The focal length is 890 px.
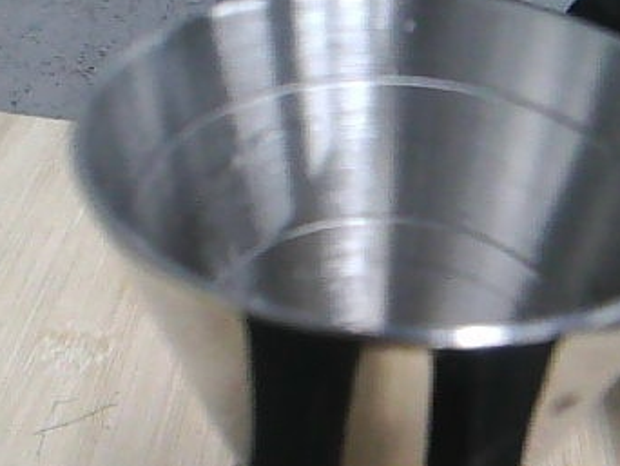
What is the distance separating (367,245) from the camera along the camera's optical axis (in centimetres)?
9.5

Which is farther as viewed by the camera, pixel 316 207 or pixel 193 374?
pixel 316 207

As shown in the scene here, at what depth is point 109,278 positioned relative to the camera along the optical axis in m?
0.263

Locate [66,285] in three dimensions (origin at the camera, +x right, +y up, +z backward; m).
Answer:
(-0.069, -0.015, -0.260)

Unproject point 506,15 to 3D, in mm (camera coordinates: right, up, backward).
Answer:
(18, 20, -83)

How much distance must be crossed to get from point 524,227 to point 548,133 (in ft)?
0.034

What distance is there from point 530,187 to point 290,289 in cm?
2.6

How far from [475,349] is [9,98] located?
343 mm

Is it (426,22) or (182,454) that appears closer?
(426,22)

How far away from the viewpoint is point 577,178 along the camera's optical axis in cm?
8.3

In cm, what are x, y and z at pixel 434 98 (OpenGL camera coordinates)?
(1.2, 1.3, -8.7)

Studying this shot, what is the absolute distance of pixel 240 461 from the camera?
0.072 m

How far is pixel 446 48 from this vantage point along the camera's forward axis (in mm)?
85

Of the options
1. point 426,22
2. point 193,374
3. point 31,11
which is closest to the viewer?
point 193,374

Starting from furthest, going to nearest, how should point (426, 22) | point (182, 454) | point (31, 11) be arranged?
point (31, 11), point (182, 454), point (426, 22)

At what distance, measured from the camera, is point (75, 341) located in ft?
0.802

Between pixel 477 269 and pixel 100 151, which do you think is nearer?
pixel 100 151

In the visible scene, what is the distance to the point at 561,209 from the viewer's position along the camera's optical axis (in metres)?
0.085

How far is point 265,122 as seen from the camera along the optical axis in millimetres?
84

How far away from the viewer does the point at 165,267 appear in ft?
0.167
